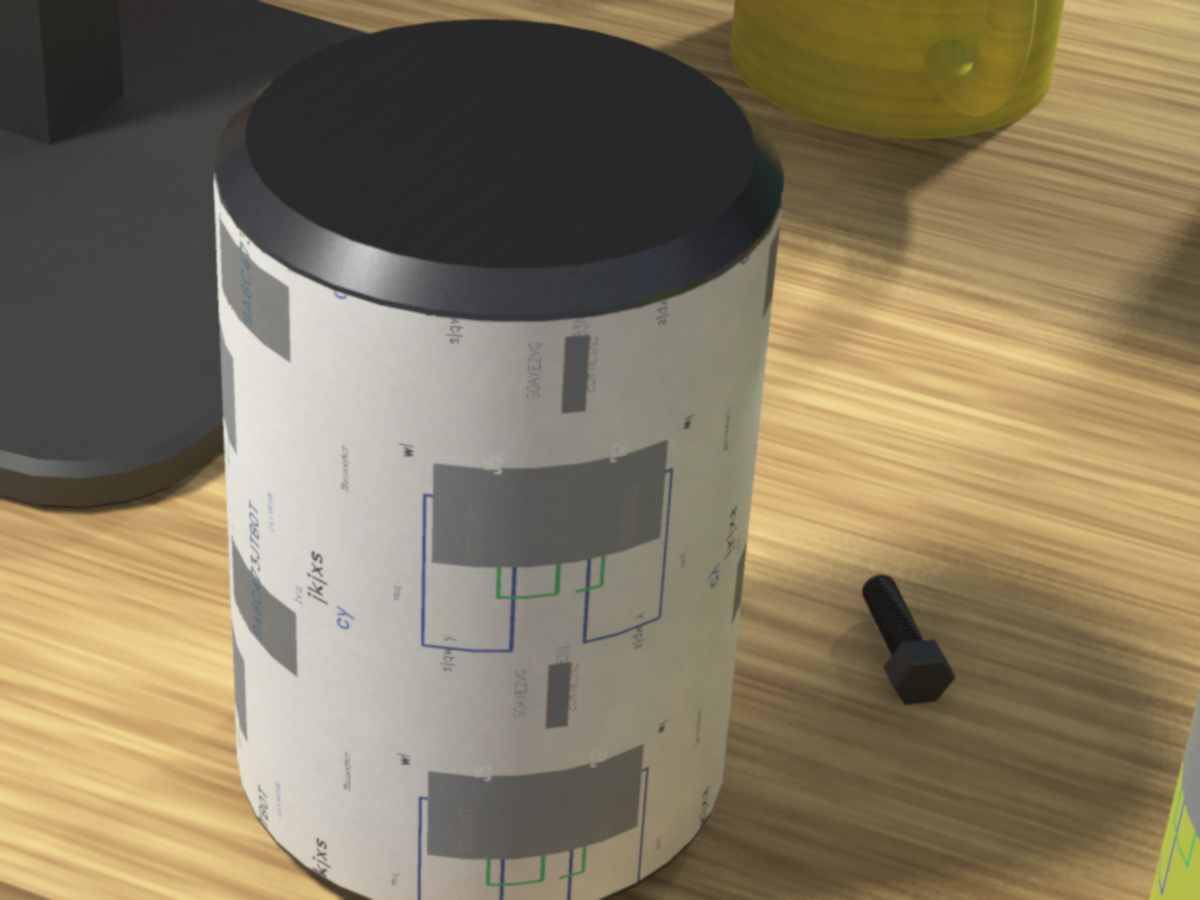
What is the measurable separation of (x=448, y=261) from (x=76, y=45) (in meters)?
0.24

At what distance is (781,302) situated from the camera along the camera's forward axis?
0.52 metres

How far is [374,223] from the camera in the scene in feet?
1.06

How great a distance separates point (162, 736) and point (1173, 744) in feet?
0.52

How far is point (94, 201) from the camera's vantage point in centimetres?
51.8

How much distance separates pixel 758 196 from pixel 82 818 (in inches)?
5.59

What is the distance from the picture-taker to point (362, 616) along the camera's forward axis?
1.137 feet

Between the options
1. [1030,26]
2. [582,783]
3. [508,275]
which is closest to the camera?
[508,275]

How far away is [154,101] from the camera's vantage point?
552 mm

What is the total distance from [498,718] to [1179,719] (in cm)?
12.8

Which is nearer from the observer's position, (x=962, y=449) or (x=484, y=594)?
(x=484, y=594)

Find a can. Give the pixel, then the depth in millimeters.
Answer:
(489, 452), 327 millimeters

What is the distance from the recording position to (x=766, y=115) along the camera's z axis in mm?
582

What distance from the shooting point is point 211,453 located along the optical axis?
1.522 feet

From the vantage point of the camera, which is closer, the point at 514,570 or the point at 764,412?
the point at 514,570

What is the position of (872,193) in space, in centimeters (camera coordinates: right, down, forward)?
(5.7, -5.4, 55.6)

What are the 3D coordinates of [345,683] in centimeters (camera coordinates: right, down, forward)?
(-3.4, 3.1, 35.5)

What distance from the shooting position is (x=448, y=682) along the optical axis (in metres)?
0.35
